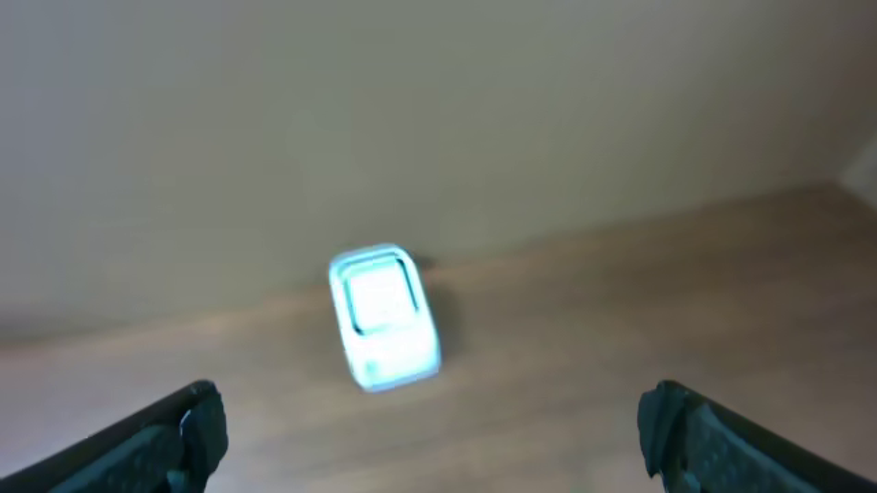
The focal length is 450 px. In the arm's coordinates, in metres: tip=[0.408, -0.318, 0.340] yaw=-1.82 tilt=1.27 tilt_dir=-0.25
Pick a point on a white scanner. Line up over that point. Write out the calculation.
White scanner: pixel (385, 318)
Where the gripper would land: below the picture
Gap right in the picture ≈ -0.060 m
Gap up in the picture ≈ 0.235 m
Picture right, in the arm's axes = (cos(yaw), sin(yaw)) = (cos(-1.82), sin(-1.82)) = (-0.247, -0.969)
Picture up, in the arm's axes = (-sin(yaw), cos(yaw)) = (0.969, -0.247)
Move = gap right × picture right + gap up × picture up = -0.060 × (-0.247, -0.969) + 0.235 × (0.969, -0.247) = (0.243, 0.000) m
Goal = tip + move = (0.408, -0.318) + (0.243, 0.000) = (0.651, -0.318) m
Length of the move = √(0.243² + 0.000²) = 0.243 m
Lined up before the move (within 0.02 m)? 0.243 ≥ 0.02, so no
